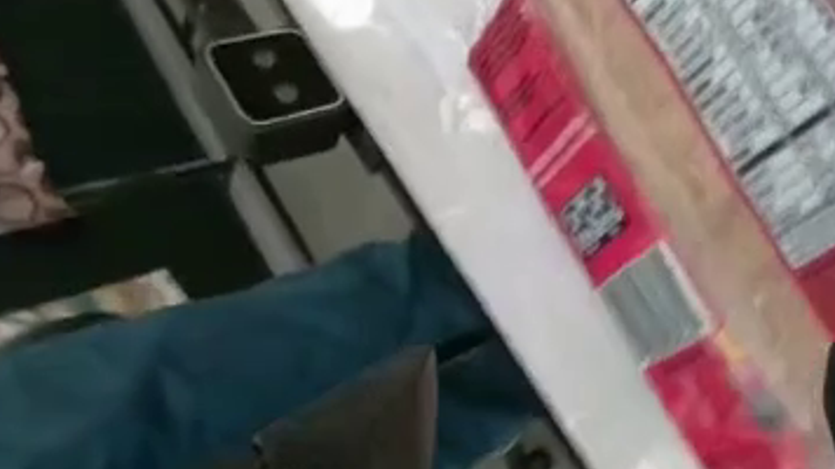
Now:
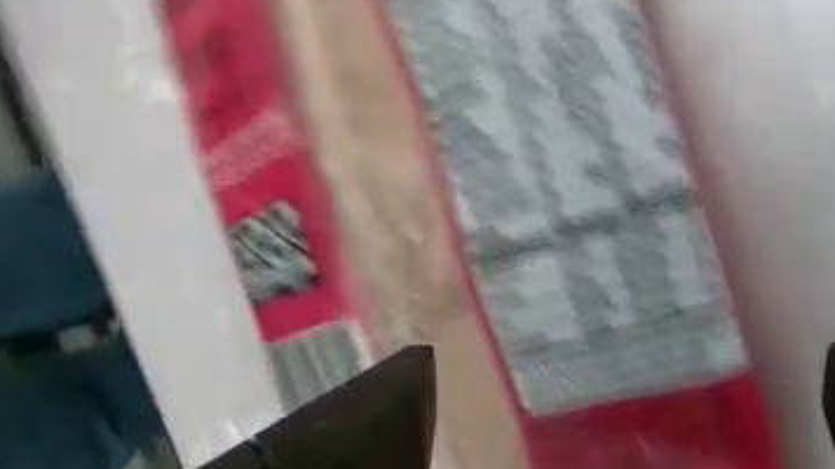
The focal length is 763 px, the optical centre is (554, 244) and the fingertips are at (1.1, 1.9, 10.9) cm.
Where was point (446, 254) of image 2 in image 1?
[717, 174]
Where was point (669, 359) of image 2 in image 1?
out of view
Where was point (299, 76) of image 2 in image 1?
[589, 89]
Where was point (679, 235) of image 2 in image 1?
out of view
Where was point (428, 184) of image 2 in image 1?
[694, 133]
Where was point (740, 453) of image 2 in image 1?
out of view
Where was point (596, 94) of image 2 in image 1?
[795, 37]
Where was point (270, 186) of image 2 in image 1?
[581, 170]
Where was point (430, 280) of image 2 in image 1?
[710, 196]
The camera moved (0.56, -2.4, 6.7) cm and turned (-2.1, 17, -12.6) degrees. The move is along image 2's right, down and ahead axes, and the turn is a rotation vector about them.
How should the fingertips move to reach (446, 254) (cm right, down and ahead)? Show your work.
Same point in image 1: (717, 174)
Lens distortion: small
With the camera's turn undone = (717, 174) rotated by (2.1, -17, 12.6) degrees = (504, 159)
Shift in y = 159 - 254 = -95 px
Pixels from centre = 159 - 244 = -85 px
Depth = (focal length × move down - pixels from centre × move ahead) / shift = (763 × (-2.4) - (-85) × 6.7) / (-95) = (-1831.2 - (-569.5)) / (-95) = -1261.7 / (-95) = 13.3 cm
Right of the camera = (x - centre x) × depth / focal length = (446 - 554) × 13.3 / 763 = -1.9 cm
Down from the camera = (y - centre y) × depth / focal length = (254 - 244) × 13.3 / 763 = 0.2 cm
From the fingertips = (right, down, depth) - fingertips = (-1.9, 0.2, 13.3) - (1.1, 1.9, 10.9) = (-3.0, -1.7, 2.4) cm
Between the fingers? no
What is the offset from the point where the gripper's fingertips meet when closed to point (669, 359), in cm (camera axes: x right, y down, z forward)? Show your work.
Same point in image 1: out of view, so can't triangulate
Estimated depth ≈ 11.6 cm
Right of the camera = (x - centre x) × depth / focal length = (669 - 554) × 11.6 / 763 = 1.7 cm
Down from the camera = (y - centre y) × depth / focal length = (359 - 244) × 11.6 / 763 = 1.7 cm
From the fingertips = (right, down, depth) - fingertips = (1.7, 1.7, 11.6) - (1.1, 1.9, 10.9) = (0.6, -0.2, 0.7) cm
Between the fingers? maybe
